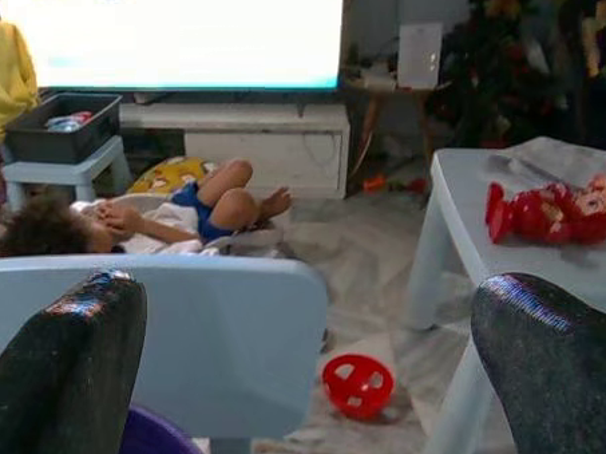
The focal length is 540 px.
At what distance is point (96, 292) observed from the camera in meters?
0.086

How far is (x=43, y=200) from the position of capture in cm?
98.9

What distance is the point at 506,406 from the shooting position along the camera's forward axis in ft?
0.316

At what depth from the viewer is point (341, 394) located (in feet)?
3.667

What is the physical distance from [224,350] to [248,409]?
0.068 m

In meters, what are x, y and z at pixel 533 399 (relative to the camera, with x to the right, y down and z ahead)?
(0.035, 0.026, 0.084)

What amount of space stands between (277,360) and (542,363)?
42.9 cm

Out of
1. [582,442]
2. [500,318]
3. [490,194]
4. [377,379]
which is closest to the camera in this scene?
[582,442]

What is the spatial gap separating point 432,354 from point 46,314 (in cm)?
127.2

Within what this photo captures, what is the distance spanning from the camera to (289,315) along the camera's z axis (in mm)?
480

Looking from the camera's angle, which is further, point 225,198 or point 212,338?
point 225,198

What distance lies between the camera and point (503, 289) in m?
0.096

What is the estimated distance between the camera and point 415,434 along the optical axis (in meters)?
1.072

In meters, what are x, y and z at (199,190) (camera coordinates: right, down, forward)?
(-0.250, -0.087, 1.310)

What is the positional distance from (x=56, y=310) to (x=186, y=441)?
1.007 ft

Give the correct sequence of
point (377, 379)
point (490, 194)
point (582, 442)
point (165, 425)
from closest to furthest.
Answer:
point (582, 442)
point (165, 425)
point (490, 194)
point (377, 379)

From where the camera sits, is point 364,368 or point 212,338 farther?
point 364,368

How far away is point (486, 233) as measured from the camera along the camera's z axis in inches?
34.03

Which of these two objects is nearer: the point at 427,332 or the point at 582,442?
the point at 582,442

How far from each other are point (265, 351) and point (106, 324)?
0.425 meters

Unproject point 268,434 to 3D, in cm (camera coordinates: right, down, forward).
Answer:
(-3.4, 20.0, 51.7)

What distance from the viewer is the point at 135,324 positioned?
0.310ft

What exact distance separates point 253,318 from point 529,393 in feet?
1.331
